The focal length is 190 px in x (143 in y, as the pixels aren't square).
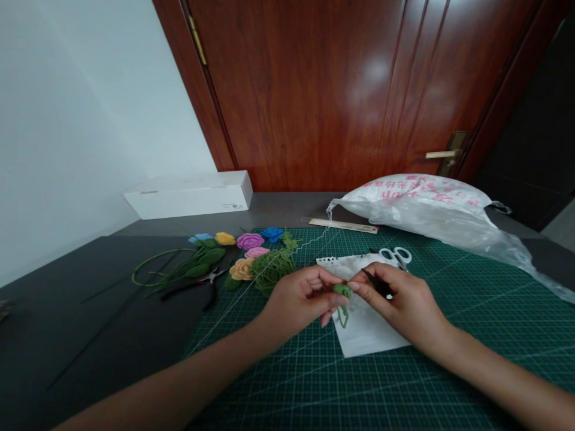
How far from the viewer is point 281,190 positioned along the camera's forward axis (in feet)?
2.93

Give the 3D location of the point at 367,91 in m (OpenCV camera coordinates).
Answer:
(0.260, -0.538, 0.576)

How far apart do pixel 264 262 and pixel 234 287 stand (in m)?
0.09

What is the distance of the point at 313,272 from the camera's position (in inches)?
9.55

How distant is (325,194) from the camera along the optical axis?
817 millimetres

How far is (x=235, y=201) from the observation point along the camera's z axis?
691mm

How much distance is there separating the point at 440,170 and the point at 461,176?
0.08 metres

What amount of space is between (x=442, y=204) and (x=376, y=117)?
519mm

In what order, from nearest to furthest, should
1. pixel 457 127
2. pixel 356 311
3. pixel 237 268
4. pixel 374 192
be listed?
pixel 356 311
pixel 237 268
pixel 374 192
pixel 457 127

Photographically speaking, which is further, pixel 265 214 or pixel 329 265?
pixel 265 214

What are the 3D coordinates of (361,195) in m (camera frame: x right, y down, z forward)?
(0.184, -0.067, 0.452)

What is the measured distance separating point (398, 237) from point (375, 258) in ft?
0.52

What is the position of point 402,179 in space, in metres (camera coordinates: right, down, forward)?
(0.287, -0.118, 0.436)

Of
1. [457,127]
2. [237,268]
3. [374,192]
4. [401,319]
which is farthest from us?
[457,127]

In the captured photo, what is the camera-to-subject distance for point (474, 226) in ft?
0.83

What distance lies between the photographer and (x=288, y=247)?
469mm

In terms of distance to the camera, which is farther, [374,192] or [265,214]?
[265,214]

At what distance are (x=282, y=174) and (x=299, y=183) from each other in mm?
90

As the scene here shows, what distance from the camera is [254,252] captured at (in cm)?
43.8

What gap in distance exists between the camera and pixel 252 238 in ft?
1.52

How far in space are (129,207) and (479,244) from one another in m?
0.93

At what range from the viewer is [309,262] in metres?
0.42

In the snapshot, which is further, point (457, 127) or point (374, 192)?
point (457, 127)
